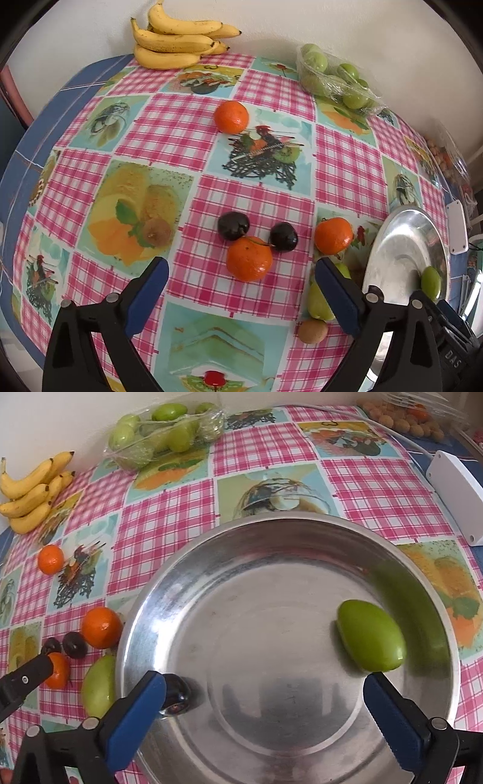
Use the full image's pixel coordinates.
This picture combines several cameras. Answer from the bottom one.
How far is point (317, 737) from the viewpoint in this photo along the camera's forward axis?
0.432 feet

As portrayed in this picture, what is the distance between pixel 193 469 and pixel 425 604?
0.28 m

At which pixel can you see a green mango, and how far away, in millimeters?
(370, 636), 126 millimeters

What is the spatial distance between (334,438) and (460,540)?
0.671 feet

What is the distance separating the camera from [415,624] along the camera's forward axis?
13.7cm

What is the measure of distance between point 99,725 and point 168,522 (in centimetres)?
21.3

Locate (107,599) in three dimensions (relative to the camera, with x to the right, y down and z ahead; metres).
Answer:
(-0.137, 0.010, 0.216)

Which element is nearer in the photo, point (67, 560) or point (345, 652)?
point (345, 652)

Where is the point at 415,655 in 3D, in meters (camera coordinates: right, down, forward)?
(0.123, 0.047, 0.132)

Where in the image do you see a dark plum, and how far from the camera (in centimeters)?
(178, 696), 14.3 centimeters

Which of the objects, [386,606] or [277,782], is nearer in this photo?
[277,782]

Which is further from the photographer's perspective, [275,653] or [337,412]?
[337,412]

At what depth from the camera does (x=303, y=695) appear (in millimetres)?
147

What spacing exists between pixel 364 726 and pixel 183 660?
0.463ft

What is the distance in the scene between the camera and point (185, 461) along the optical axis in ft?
0.94

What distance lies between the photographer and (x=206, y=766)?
134 millimetres

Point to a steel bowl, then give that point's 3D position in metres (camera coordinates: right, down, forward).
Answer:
[258,546], at (0.013, -0.032, 0.185)

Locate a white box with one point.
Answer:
[464,508]

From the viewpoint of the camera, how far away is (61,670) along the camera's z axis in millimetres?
172

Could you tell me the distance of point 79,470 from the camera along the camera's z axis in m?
0.38

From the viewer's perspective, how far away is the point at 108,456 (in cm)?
26.2
